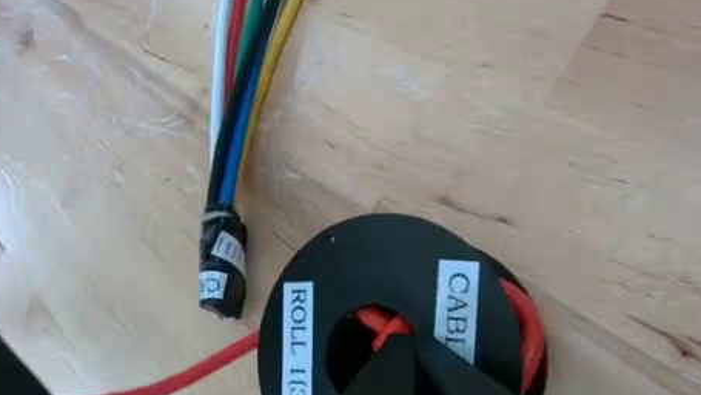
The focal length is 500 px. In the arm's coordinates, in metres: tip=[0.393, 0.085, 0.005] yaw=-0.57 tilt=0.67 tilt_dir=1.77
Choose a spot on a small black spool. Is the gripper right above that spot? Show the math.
Small black spool: at (368, 259)
Going straight down, the gripper lands at: (439, 347)
Error right in the image ~ -0.005 m
Error up in the image ~ 0.019 m
Image right, in the arm's axes = (cos(yaw), sin(yaw)) = (cos(-0.57), sin(-0.57)) = (0.842, -0.540)
Image up, in the arm's axes = (-sin(yaw), cos(yaw)) = (0.540, 0.842)
Move = error right * image right + error up * image up = -0.005 * (0.842, -0.540) + 0.019 * (0.540, 0.842) = (0.006, 0.019) m
Target = tip + move = (0.393, 0.085) + (0.006, 0.019) = (0.399, 0.104) m
Distance to move = sqrt(0.006**2 + 0.019**2) = 0.01992 m
Lined up (within 0.02 m)? 0.01992 < 0.02, so yes
